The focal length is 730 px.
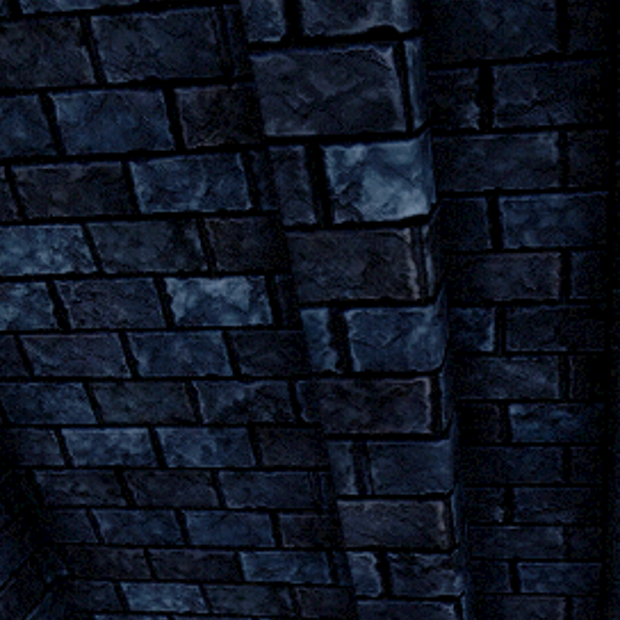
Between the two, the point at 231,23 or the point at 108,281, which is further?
the point at 108,281

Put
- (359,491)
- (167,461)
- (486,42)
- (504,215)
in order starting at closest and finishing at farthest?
1. (486,42)
2. (504,215)
3. (359,491)
4. (167,461)

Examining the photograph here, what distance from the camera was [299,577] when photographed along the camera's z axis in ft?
9.48

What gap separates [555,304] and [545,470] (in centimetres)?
68

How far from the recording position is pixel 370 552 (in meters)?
2.65

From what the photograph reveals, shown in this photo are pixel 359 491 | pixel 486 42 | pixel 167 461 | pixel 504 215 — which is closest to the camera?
pixel 486 42

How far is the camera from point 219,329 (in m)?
2.53

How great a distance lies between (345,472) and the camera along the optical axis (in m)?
2.53

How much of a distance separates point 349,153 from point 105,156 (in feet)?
2.51

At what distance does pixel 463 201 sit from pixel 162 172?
0.91 metres

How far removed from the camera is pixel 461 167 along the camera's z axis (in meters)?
2.28

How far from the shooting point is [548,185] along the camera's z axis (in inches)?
86.9

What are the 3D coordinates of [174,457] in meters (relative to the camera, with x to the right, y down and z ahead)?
(-0.47, 0.55, 2.82)

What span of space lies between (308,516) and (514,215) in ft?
4.41

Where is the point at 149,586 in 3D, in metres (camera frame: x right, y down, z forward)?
(-0.64, 1.16, 3.14)

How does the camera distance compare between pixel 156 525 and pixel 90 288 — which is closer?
pixel 90 288

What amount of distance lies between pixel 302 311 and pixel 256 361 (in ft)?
1.01

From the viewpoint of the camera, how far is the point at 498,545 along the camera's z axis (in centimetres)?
280

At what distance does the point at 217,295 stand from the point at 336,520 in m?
0.94

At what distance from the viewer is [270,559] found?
289cm

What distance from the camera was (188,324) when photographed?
2.56 metres

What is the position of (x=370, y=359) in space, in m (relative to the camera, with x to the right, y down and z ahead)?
(0.20, 0.16, 2.33)
